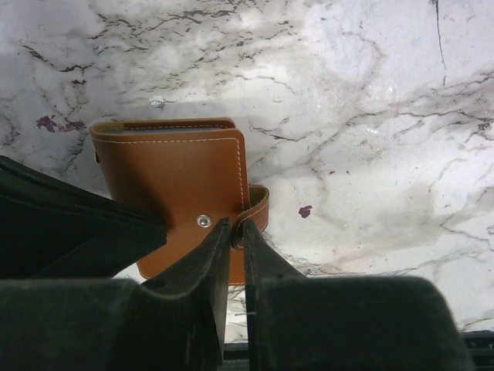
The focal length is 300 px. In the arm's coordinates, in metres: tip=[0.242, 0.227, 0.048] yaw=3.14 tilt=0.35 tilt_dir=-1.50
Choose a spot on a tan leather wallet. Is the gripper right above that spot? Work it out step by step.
Tan leather wallet: pixel (177, 169)
Where the gripper would land: (239, 213)
Gap right in the image ≈ -0.029 m
Gap up in the image ≈ 0.026 m
Image right, in the arm's axes = (cos(yaw), sin(yaw)) = (cos(3.14), sin(3.14)) = (-1.000, 0.002)
Image up, in the arm's axes = (-sin(yaw), cos(yaw)) = (-0.002, -1.000)
Move = gap right * image right + gap up * image up = -0.029 * (-1.000, 0.002) + 0.026 * (-0.002, -1.000) = (0.029, -0.026) m
Goal = tip + move = (0.242, 0.227) + (0.029, -0.026) = (0.271, 0.201) m
Distance to move = sqrt(0.029^2 + (-0.026)^2) = 0.039 m
Lined up (within 0.02 m)? 0.039 >= 0.02, so no
